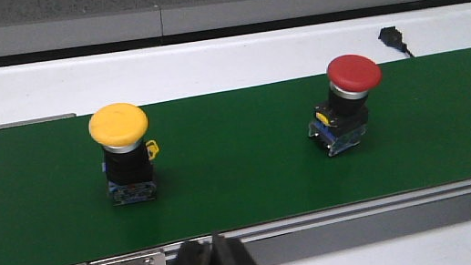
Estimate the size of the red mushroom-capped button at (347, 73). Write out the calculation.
Real size ≈ 3.7 cm
Endpoints: (327, 73), (381, 73)
Size in pixels = 381 − 327 = 54 px
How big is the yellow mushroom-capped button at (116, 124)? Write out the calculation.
Real size ≈ 3.7 cm
Endpoints: (89, 124), (148, 124)
Size in pixels = 148 − 89 = 59 px
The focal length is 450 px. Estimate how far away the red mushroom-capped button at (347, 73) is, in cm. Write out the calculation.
Depth = focal length × real size ÷ size in pixels = 450 × 3.7 ÷ 54 = 30.8 cm
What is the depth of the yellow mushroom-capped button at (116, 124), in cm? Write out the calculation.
Depth = focal length × real size ÷ size in pixels = 450 × 3.7 ÷ 59 = 28.2 cm
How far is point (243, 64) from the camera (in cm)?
56.4
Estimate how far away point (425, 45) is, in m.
0.59
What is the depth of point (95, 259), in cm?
31.4
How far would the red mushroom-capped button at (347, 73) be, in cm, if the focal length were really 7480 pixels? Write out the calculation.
Depth = focal length × real size ÷ size in pixels = 7480 × 3.7 ÷ 54 = 512.5 cm
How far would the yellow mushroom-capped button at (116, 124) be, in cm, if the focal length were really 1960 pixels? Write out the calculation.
Depth = focal length × real size ÷ size in pixels = 1960 × 3.7 ÷ 59 = 122.9 cm
